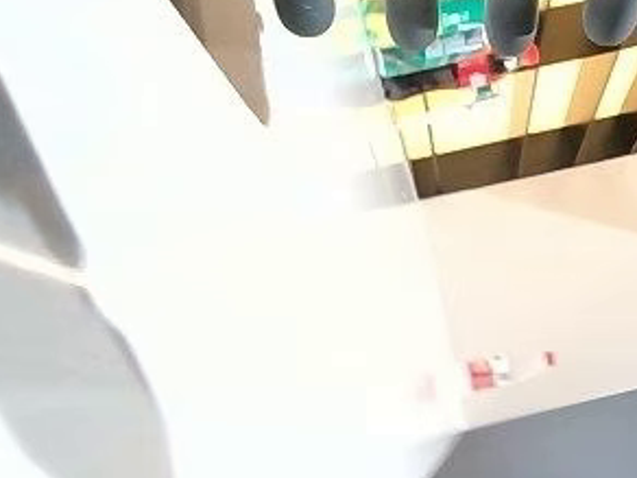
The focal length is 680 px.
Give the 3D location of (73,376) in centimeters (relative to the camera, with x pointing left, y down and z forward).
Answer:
(3.7, 2.1, 11.9)

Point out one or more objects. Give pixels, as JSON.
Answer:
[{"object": "countertop", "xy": [66, 162]}]

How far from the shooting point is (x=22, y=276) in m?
0.11

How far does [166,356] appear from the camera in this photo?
0.484ft

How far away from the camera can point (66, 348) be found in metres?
0.12

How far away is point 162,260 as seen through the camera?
0.498 feet

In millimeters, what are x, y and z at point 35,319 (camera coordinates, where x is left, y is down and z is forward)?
(41, 12, 114)

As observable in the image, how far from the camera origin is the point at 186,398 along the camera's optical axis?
0.496 ft

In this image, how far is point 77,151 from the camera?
131mm

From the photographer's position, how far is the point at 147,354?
141 millimetres

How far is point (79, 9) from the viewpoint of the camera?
0.14m
